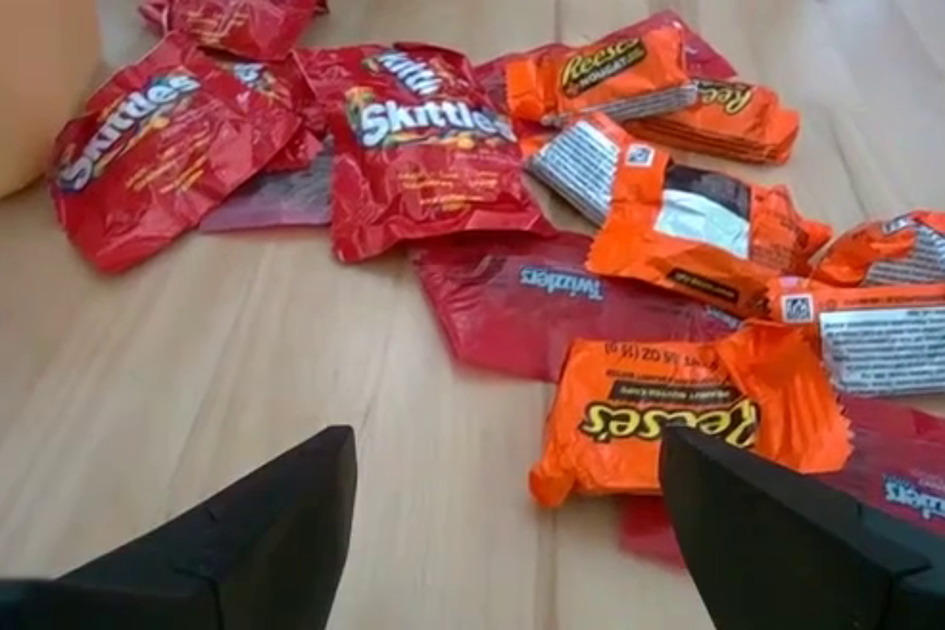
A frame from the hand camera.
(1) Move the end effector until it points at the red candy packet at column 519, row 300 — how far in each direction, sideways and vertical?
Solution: Right: 0.01 m, up: 0.01 m.
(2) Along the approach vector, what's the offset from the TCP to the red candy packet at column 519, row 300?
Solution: 0.09 m.
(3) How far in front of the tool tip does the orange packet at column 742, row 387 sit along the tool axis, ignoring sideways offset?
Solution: 0.05 m.
